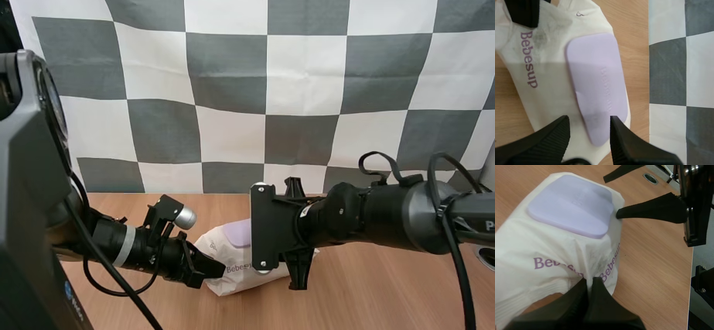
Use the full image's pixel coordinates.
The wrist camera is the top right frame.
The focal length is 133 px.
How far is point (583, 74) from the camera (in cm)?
13.1
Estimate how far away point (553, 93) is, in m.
0.125
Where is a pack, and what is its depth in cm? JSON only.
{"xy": [546, 69], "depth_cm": 11.9}
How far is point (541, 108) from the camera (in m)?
0.128
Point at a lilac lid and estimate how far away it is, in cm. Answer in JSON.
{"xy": [598, 86], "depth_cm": 14.3}
